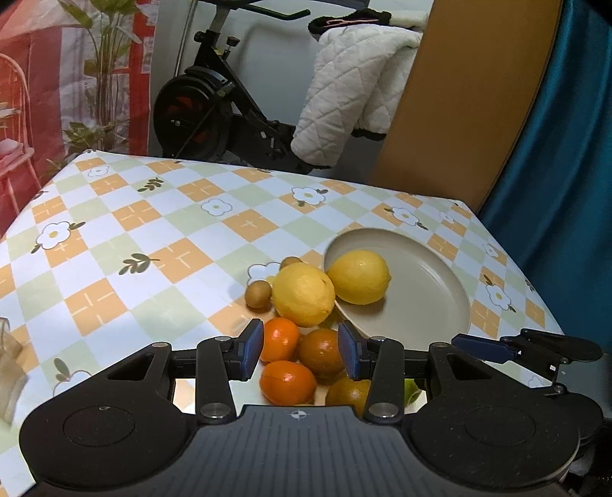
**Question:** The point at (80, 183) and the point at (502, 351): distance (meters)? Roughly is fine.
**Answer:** 0.59 m.

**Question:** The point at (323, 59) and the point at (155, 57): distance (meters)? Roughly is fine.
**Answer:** 0.94 m.

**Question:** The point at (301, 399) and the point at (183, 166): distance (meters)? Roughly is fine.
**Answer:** 0.42 m.

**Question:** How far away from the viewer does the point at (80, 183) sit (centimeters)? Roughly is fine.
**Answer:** 36 cm.

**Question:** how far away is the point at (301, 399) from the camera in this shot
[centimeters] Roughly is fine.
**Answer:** 20 cm.

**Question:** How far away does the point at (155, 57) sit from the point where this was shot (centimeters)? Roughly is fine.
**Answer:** 104 cm.

